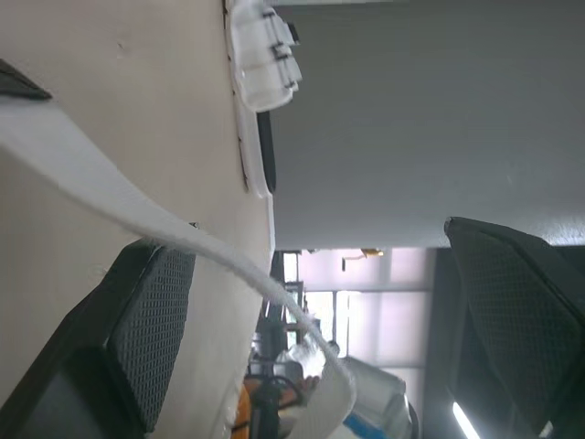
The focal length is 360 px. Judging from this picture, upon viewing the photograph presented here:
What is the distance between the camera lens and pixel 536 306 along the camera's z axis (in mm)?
66

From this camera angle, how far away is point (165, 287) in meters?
0.078

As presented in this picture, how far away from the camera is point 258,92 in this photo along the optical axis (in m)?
0.393

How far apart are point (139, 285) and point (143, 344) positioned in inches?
0.43

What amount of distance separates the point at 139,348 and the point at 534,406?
2.92 inches

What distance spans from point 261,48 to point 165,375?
1.215ft

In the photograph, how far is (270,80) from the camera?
388 millimetres

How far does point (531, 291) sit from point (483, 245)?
0.059 feet

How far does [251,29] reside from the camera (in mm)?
374

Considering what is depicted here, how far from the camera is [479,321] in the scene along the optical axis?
8.7cm

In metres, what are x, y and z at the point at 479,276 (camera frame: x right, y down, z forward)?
(0.044, 0.014, 0.086)

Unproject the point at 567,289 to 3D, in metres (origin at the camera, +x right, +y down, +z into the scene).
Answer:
(0.048, 0.012, 0.063)

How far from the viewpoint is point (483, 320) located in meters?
0.085

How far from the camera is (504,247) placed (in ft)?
0.251

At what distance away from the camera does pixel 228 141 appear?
0.371m

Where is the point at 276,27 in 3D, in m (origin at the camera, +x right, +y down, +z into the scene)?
(-0.019, -0.203, 0.383)

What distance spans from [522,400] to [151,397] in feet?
0.240
